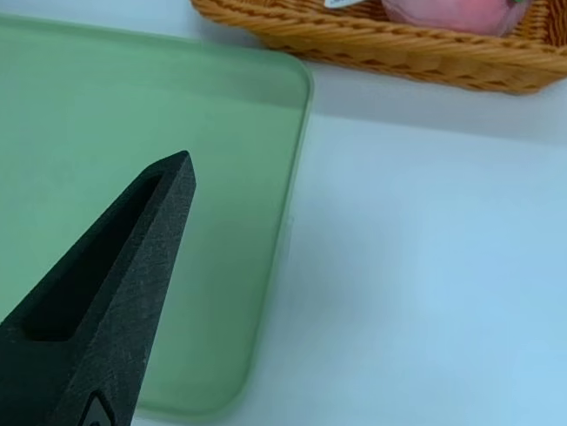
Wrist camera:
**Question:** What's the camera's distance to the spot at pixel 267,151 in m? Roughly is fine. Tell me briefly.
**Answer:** From the lens, the spot at pixel 267,151 is about 0.42 m away.

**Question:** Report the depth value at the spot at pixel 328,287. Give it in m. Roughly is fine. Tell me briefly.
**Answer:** The range from the camera to the spot at pixel 328,287 is 0.38 m.

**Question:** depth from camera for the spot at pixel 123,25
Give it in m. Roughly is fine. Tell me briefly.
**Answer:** From the viewpoint of this photo, the spot at pixel 123,25 is 0.48 m away.

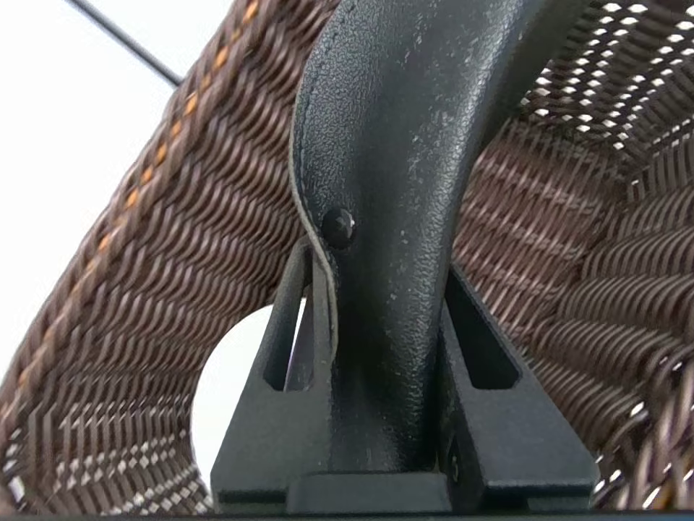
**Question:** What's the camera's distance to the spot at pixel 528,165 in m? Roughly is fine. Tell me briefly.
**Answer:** From the lens, the spot at pixel 528,165 is about 0.23 m away.

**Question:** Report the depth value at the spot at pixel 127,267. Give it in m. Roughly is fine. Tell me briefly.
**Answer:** The range from the camera to the spot at pixel 127,267 is 0.18 m.

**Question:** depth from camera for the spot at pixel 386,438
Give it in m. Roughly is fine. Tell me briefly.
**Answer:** From the viewpoint of this photo, the spot at pixel 386,438 is 0.10 m away.

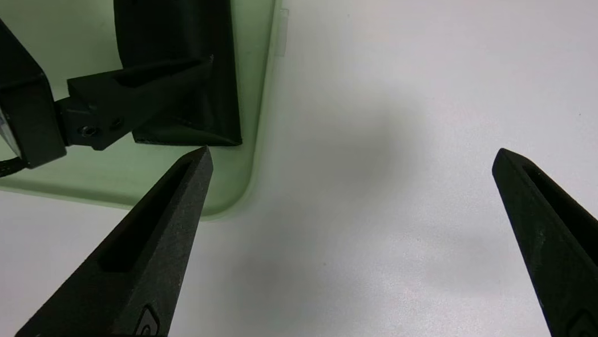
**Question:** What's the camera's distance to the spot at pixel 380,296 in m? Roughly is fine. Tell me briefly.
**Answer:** From the lens, the spot at pixel 380,296 is about 0.22 m away.

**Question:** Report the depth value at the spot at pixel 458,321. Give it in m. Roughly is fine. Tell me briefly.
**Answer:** The range from the camera to the spot at pixel 458,321 is 0.22 m.

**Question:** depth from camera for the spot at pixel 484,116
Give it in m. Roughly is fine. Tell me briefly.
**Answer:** From the viewpoint of this photo, the spot at pixel 484,116 is 0.22 m away.

